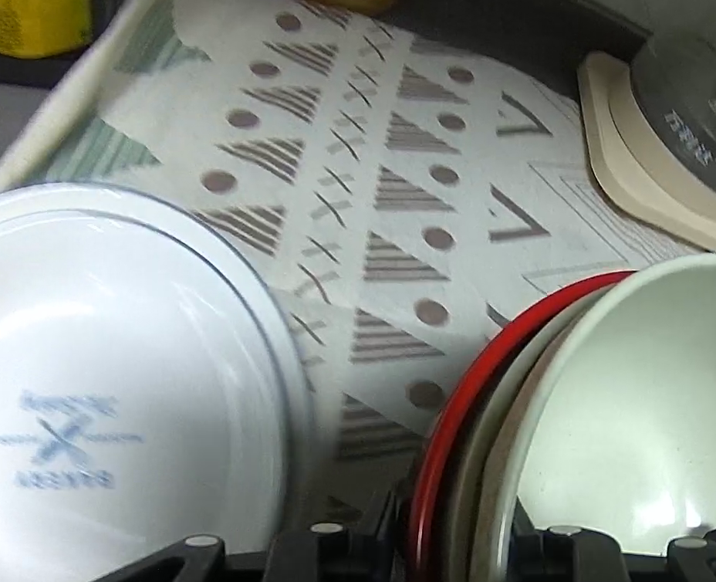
I need to know which of the point at (473, 424) and the point at (340, 54) is farther from the camera. Answer in JSON.
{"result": "point at (340, 54)"}
Tell me the distance between the point at (659, 143) and the point at (514, 71). In millimetres, please. Answer in JSON.
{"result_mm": 116}
If you measured from the camera, how much farther would the point at (704, 503) be than the point at (464, 543) (millimetres)? Answer in JSON.
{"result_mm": 67}
In this image, is the point at (514, 71) over 200 mm away from the camera? Answer in JSON.
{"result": true}
how far away is the point at (582, 45) from the camera in this shot
In millimetres, please. Answer in JSON.
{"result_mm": 418}
From the camera, how far is the point at (659, 143) (millimetres)? Answer in JSON.
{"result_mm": 335}
Please estimate how far the point at (473, 424) lies from the point at (464, 543). In millimetres, please. Answer in JSON.
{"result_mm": 28}
